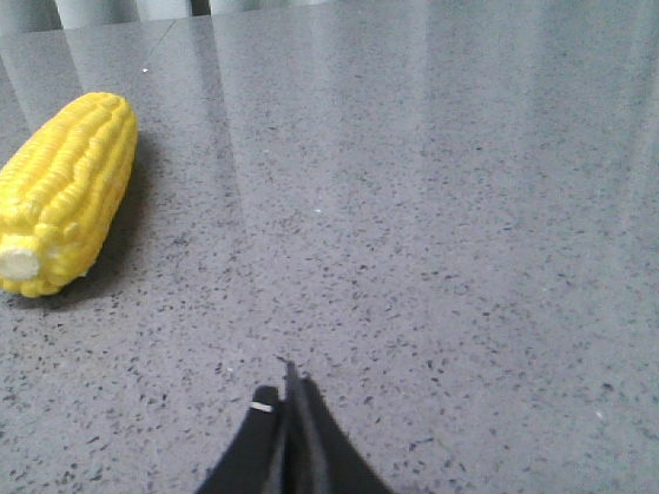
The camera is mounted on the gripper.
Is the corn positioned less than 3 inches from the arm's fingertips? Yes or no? No.
